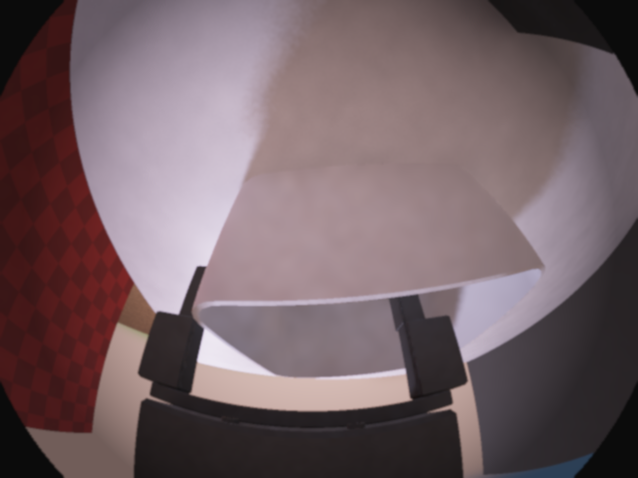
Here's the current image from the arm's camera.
[request] Tell me the distance between the camera and the surface at <91, 252>. Use meters. Reply in plain English.
[reply] Around 0.314m.
[request] Tell me the distance between the camera and the bin at <359, 258>. Use meters. Reply in plain English.
[reply] Around 0.058m.
[request] Tell me the distance between the camera and the surface at <377, 172>. Use meters. Reply in plain English.
[reply] Around 0.090m.
[request] Tell me the distance between the camera and the surface at <541, 158>. Use meters. Reply in plain English.
[reply] Around 0.082m.
[request] Tell me the distance between the camera and the surface at <124, 220>. Use meters. Reply in plain English.
[reply] Around 0.115m.
[request] Tell me the distance between the camera and the surface at <134, 242>. Use meters. Reply in plain English.
[reply] Around 0.131m.
[request] How far away does the surface at <248, 23> sit from the point where this was shot (meters)? Reply in plain English.
[reply] Around 0.050m.
